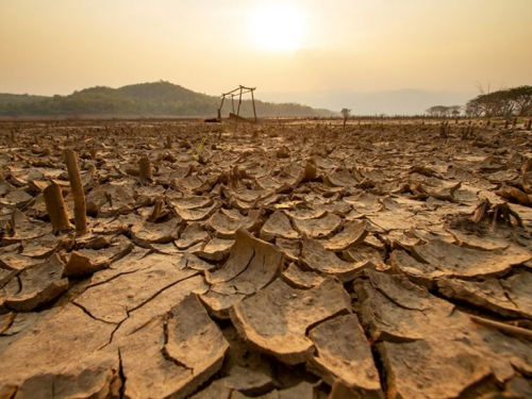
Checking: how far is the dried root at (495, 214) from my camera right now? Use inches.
37.9 in.
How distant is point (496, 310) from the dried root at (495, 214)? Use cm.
41.9 cm.
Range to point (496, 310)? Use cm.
63.9 cm.
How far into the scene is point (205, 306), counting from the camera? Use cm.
67.4 cm.
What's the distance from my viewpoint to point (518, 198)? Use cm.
117.9 cm.
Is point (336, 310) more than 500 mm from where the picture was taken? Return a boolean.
True
